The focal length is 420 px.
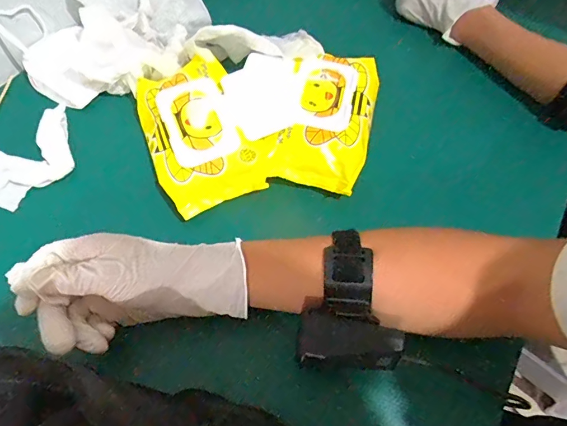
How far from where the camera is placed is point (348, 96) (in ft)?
1.423

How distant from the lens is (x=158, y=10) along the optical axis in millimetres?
520

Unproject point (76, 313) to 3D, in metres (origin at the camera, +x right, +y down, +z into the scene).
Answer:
(-0.157, 0.076, 0.308)

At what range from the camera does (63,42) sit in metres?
0.464

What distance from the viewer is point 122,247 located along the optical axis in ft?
0.983

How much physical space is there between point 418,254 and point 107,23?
422 mm

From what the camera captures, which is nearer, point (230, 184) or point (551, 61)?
point (230, 184)

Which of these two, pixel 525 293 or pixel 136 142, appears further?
pixel 136 142

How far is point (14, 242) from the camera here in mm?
397

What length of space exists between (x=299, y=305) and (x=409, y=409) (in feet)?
0.388

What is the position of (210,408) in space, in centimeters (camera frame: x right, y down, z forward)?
(-5.9, 15.5, 32.9)

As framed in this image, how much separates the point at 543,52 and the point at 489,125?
104 millimetres

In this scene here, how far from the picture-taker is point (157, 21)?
50.6 cm

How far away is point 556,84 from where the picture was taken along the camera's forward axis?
54.1 cm

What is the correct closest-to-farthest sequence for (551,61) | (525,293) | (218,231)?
(525,293) → (218,231) → (551,61)

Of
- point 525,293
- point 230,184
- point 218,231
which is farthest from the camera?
point 218,231

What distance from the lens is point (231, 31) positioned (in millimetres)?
446

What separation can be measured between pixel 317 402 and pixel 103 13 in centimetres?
47.1

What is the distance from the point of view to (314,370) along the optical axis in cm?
34.1

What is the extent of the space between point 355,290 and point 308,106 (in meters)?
0.206

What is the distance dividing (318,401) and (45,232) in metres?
0.304

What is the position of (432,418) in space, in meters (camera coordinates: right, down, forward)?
(0.115, 0.159, 0.331)
